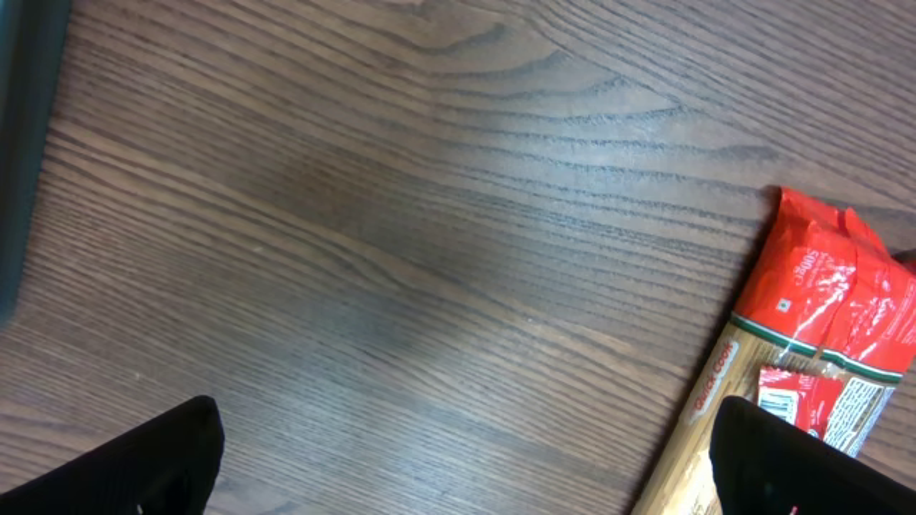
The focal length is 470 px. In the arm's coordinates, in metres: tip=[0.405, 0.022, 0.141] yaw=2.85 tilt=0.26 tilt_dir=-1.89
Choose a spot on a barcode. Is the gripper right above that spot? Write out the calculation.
Barcode: pixel (777, 401)
Spot straight below the gripper: (455, 268)
Offset right in the image ≈ 0.150 m
Offset up in the image ≈ -0.053 m
Image right, in the arm's axes = (cos(yaw), sin(yaw)) = (cos(2.85), sin(2.85)) = (-0.958, 0.287)
Image up, in the arm's axes = (-sin(yaw), cos(yaw)) = (-0.287, -0.958)
Move = offset right * image right + offset up * image up = 0.150 * (-0.958, 0.287) + (-0.053) * (-0.287, -0.958) = (-0.128, 0.094) m
Goal = tip + move = (0.405, 0.022) + (-0.128, 0.094) = (0.277, 0.116) m
Length of the move = sqrt((-0.128)^2 + 0.094^2) = 0.159 m
Lined up (within 0.02 m)? 0.159 >= 0.02, so no
